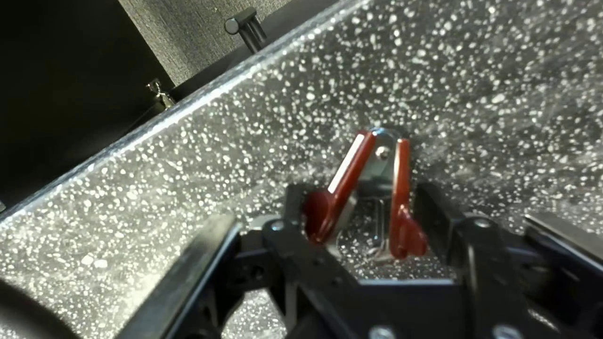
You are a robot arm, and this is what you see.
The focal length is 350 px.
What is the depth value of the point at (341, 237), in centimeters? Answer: Somewhere near 18.5 centimeters.
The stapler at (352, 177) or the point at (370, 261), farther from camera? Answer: The point at (370, 261), I'd say.
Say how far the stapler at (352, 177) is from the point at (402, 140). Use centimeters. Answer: approx 2.8 centimeters
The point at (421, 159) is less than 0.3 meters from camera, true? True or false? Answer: True
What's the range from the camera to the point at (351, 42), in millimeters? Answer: That's 140 millimeters.
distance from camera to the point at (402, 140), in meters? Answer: I'd say 0.159 meters.
